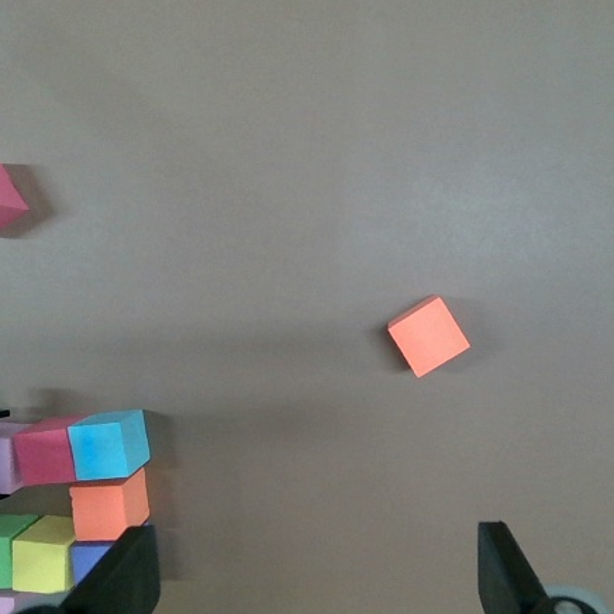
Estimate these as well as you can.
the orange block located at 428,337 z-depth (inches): 22
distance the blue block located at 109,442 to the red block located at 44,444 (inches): 3
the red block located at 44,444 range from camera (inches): 23
